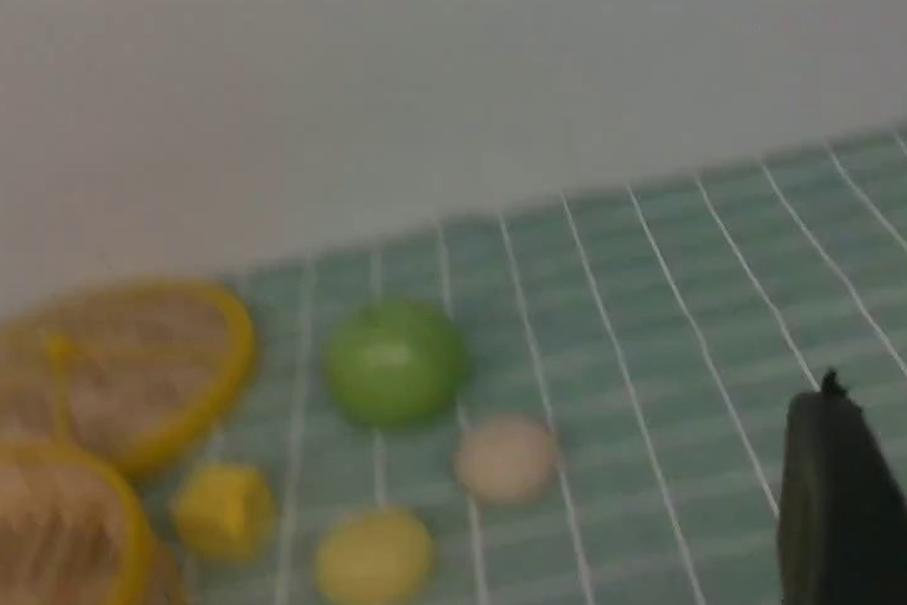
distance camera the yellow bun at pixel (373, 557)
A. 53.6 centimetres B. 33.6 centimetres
A. 53.6 centimetres
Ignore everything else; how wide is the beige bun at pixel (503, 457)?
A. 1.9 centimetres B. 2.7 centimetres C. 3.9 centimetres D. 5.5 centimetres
D. 5.5 centimetres
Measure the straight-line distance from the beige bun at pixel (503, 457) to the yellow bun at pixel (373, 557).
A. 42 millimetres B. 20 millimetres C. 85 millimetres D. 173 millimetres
C. 85 millimetres
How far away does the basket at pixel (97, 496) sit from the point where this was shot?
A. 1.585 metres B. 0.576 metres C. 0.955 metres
B. 0.576 metres
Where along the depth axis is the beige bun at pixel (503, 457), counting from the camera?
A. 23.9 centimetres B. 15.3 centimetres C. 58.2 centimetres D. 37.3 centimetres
C. 58.2 centimetres
